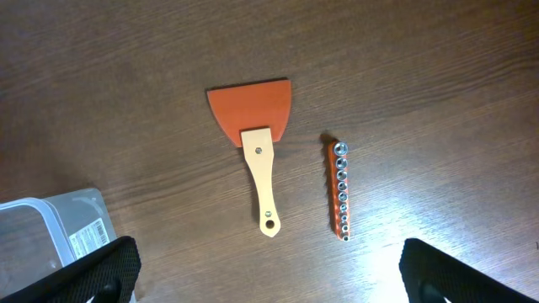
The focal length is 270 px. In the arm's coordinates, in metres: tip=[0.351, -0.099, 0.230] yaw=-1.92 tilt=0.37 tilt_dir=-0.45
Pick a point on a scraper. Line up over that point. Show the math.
Scraper: pixel (258, 134)
Where the gripper would land: (260, 168)
Gap right in the image ≈ -0.002 m
Gap up in the image ≈ 0.039 m
Image right, in the arm's axes = (cos(yaw), sin(yaw)) = (cos(-1.92), sin(-1.92)) = (-0.342, -0.940)
Image up, in the arm's axes = (-sin(yaw), cos(yaw)) = (0.940, -0.342)
Move = gap right * image right + gap up * image up = -0.002 * (-0.342, -0.940) + 0.039 * (0.940, -0.342) = (0.037, -0.011) m
Goal = tip + move = (0.351, -0.099) + (0.037, -0.011) = (0.388, -0.110) m
Length of the move = sqrt(0.037^2 + (-0.011)^2) = 0.039 m
Lined up already (within 0.02 m)? 0.039 >= 0.02, so no
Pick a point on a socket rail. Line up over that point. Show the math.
Socket rail: pixel (338, 193)
Where the gripper would land: (260, 168)
Gap right in the image ≈ 0.094 m
Gap up in the image ≈ -0.031 m
Image right, in the arm's axes = (cos(yaw), sin(yaw)) = (cos(-1.92), sin(-1.92)) = (-0.342, -0.940)
Image up, in the arm's axes = (-sin(yaw), cos(yaw)) = (0.940, -0.342)
Move = gap right * image right + gap up * image up = 0.094 * (-0.342, -0.940) + (-0.031) * (0.940, -0.342) = (-0.061, -0.078) m
Goal = tip + move = (0.351, -0.099) + (-0.061, -0.078) = (0.290, -0.177) m
Length of the move = sqrt((-0.061)^2 + (-0.078)^2) = 0.099 m
Lined up already (within 0.02 m)? 0.099 >= 0.02, so no
